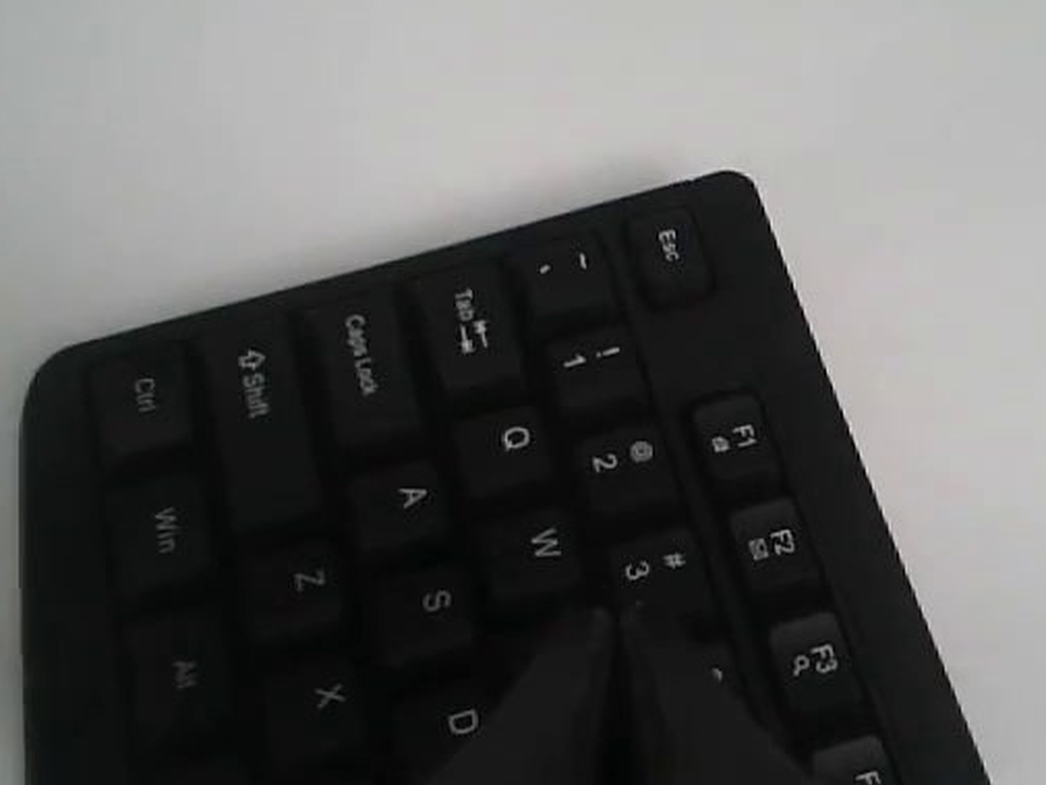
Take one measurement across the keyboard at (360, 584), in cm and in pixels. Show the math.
True span ≈ 14.3 cm
Edge pixels: (24, 618), (888, 533)
Span in pixels = sqrt((888 - 24)^2 + (618 - 533)^2) = 868 px
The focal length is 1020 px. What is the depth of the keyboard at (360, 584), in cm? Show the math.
Distance = focal length * true span / span in pixels = 1020 * 14.3 / 868 = 16.8 cm
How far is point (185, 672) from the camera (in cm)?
16.2
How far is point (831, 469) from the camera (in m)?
0.170
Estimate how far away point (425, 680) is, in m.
0.160
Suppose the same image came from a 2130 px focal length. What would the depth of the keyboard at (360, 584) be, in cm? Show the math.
Distance = focal length * true span / span in pixels = 2130 * 14.3 / 868 = 35.1 cm
